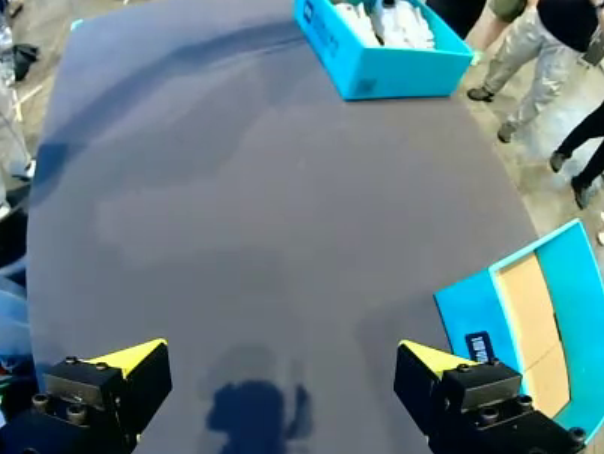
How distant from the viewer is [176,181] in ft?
1.584

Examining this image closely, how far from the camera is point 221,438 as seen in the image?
34.4cm

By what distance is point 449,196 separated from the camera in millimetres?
554

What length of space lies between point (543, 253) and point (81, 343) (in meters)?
0.839

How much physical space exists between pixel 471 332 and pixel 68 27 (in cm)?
329.6

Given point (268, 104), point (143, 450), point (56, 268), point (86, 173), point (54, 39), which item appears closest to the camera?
point (143, 450)

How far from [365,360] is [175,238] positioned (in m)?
0.331

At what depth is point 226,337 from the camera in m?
0.402

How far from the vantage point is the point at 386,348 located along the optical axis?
16.84 inches

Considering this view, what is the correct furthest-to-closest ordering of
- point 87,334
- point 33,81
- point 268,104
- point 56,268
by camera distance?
1. point 33,81
2. point 268,104
3. point 56,268
4. point 87,334

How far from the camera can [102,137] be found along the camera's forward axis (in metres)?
0.496

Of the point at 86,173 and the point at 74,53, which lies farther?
the point at 74,53

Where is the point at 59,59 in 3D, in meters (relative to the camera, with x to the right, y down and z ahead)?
(-1.814, -1.292, 1.615)

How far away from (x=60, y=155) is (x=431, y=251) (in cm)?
70.5

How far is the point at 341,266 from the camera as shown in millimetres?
468

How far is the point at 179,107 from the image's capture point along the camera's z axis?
0.545m

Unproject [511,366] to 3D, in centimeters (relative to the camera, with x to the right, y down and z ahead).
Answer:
(27.0, 17.4, 31.0)

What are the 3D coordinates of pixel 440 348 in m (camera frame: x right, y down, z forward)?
(0.220, 0.188, 0.437)

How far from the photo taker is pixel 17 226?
0.811 metres

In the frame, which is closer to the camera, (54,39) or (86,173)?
(86,173)

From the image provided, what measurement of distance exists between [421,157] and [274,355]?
1.474 feet

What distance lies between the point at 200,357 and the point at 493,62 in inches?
94.27
